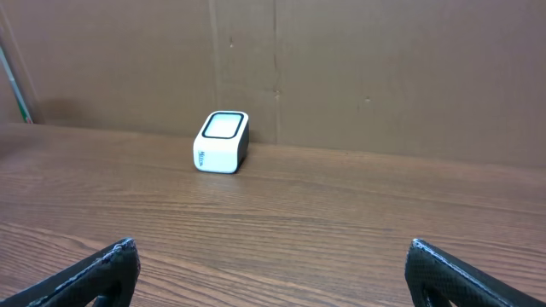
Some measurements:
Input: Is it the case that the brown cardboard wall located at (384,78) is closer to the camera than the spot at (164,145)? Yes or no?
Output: yes
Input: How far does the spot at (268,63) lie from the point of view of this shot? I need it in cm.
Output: ~59.8 cm
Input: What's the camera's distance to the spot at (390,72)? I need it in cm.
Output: ~53.8 cm
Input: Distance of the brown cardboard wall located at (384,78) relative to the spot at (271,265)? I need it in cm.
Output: ~41.9 cm
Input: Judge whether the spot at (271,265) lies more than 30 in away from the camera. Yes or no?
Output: no
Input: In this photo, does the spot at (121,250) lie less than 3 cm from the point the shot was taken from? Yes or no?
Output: no
